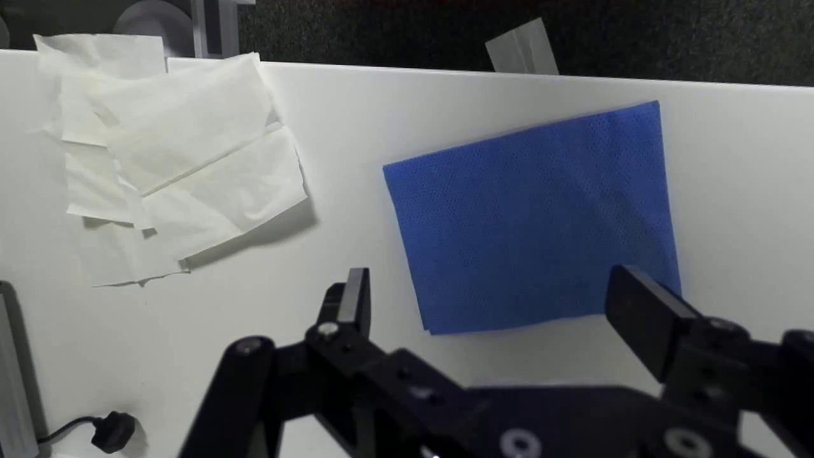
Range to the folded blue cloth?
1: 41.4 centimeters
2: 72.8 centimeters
1
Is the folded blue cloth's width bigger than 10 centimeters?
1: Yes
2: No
1
